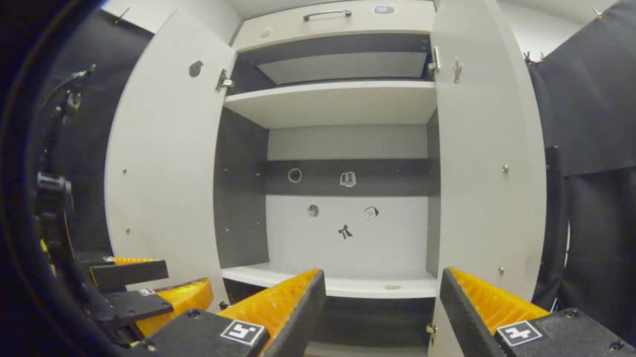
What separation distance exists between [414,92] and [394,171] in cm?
29.1

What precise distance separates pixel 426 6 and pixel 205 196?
70.3cm

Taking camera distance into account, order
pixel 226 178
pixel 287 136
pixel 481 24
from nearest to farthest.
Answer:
pixel 481 24 < pixel 226 178 < pixel 287 136

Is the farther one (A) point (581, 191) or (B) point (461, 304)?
(A) point (581, 191)

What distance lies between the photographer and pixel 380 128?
65.0 cm

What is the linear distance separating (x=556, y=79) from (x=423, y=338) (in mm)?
1333

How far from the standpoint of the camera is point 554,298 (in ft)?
1.885

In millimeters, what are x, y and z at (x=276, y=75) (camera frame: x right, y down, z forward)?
(-144, -350, 661)

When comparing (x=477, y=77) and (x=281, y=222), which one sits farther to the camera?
(x=281, y=222)

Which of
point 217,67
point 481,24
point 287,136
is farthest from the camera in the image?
point 287,136

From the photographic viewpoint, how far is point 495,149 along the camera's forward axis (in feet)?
0.542

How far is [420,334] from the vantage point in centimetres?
48.9

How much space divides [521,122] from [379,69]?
55.3 centimetres

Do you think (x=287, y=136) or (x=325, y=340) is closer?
(x=325, y=340)

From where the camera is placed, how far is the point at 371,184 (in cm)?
66.4

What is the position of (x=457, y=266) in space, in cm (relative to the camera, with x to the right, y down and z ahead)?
(18.2, 13.9, 26.2)

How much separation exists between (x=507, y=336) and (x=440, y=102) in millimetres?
402

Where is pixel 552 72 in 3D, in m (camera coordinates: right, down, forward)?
(1.047, -0.610, 0.598)

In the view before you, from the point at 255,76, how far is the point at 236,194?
0.370 metres

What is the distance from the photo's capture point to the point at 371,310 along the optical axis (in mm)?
617

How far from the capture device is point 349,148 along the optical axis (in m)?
0.683

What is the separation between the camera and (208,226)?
0.480 m

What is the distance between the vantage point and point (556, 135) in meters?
0.647
